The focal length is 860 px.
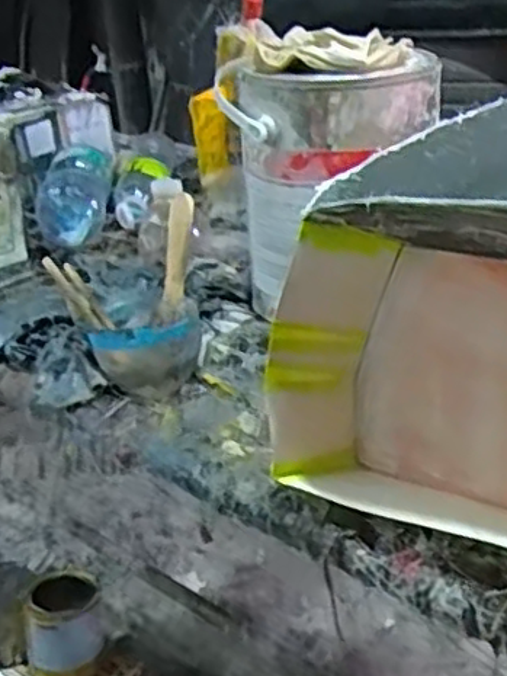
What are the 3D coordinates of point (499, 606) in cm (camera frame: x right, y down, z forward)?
(11.7, 12.8, 40.7)

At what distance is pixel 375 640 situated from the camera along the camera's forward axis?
1.300 metres

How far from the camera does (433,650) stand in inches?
49.75

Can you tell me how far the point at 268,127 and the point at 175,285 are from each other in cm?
14.0

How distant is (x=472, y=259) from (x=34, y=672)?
3.214ft

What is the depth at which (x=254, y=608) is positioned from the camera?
140.6 cm

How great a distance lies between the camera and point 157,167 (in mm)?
1098

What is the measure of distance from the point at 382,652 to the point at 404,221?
104.1 cm

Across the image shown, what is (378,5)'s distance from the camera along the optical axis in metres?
1.809

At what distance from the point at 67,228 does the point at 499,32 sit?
3.638ft

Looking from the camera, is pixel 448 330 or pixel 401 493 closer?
pixel 448 330

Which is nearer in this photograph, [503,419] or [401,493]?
[503,419]

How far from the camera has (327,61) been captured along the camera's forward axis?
0.636 metres

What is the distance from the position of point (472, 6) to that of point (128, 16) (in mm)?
1250

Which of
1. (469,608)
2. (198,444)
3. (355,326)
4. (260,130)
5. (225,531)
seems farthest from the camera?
(225,531)

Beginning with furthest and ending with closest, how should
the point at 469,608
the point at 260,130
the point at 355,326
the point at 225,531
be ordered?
the point at 225,531, the point at 260,130, the point at 355,326, the point at 469,608

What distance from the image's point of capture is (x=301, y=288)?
1.449 ft

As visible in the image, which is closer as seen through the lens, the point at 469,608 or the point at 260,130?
the point at 469,608

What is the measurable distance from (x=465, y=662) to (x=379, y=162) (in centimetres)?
98.3

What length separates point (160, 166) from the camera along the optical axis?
1099 millimetres

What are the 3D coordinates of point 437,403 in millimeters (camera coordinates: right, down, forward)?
(97, 34, 447)

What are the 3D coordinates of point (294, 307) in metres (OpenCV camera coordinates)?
(0.021, -0.016, 0.445)

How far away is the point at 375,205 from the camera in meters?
0.384
